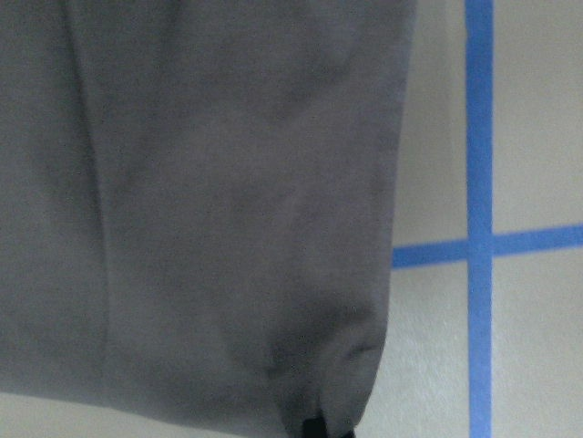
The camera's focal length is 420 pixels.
### What distance is there between the spot at (x=137, y=205) and the spot at (x=230, y=20)?
Options: 3 inches | 2 inches | 5 inches | 8 inches
3 inches

### Tell me how far into the scene the spot at (x=412, y=271) sits, measured from the camera.
Options: 14 inches | 7 inches
7 inches

### What's the distance to the spot at (x=232, y=317) from the camera position?
Options: 6 inches | 23 inches | 12 inches | 44 inches
6 inches

### Looking at this photo, what's the depth of the spot at (x=506, y=223)?
Options: 12 inches | 7 inches
7 inches

### Is distance camera to the spot at (x=137, y=205) smaller than 14 inches?
Options: Yes | No
Yes

### I need the actual distance from the spot at (x=403, y=81) to the spot at (x=412, y=271), not the on-screen one.
Options: 3 inches | 5 inches
3 inches

### Checking: how far is the spot at (x=230, y=20) from my camera right now?
Options: 6 inches | 8 inches
6 inches

